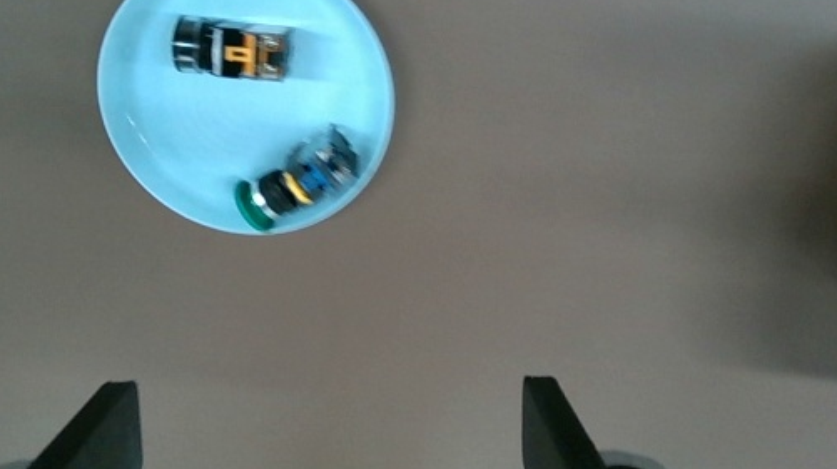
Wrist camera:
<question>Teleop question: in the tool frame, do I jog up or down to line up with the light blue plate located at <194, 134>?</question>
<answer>up</answer>
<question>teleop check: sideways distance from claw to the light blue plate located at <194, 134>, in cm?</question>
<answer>left by 11.1 centimeters</answer>
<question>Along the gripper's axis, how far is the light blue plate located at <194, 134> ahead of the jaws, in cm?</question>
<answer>about 27.2 centimeters</answer>
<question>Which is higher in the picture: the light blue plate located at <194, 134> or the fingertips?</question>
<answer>the light blue plate located at <194, 134></answer>
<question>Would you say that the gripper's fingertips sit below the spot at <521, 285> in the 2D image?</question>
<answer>yes</answer>
